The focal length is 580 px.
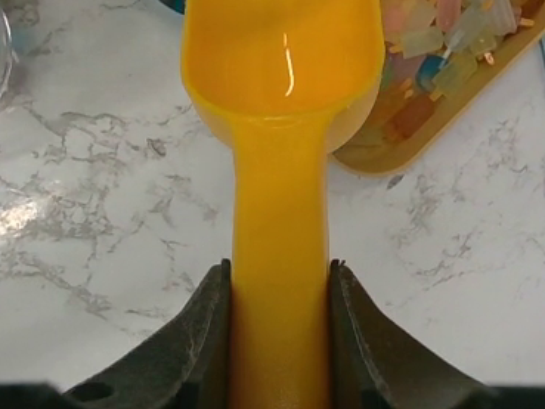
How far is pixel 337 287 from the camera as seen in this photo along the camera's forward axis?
0.404 ft

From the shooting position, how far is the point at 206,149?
13.25 inches

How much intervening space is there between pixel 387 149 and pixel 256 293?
23.9 centimetres

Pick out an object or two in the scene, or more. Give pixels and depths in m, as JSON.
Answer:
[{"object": "orange scoop", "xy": [282, 6], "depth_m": 0.179}]

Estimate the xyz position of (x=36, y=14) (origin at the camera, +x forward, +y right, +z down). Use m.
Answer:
(0.301, -0.123, -0.099)

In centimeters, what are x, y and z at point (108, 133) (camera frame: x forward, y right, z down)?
(32.2, -9.0, -3.9)

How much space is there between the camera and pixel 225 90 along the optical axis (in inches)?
6.56

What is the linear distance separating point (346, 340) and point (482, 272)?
33.5 cm

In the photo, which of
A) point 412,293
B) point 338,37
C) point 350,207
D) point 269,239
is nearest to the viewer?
point 269,239

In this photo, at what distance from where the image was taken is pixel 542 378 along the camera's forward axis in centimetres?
43.4

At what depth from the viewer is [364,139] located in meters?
0.343

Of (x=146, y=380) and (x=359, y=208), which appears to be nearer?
(x=146, y=380)

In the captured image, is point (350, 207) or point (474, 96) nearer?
point (474, 96)

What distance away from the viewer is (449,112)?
1.117ft

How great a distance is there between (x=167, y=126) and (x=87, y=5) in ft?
0.248

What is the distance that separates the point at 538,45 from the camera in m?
0.375

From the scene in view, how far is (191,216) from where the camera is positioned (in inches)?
13.45

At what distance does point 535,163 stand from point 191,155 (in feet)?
0.778
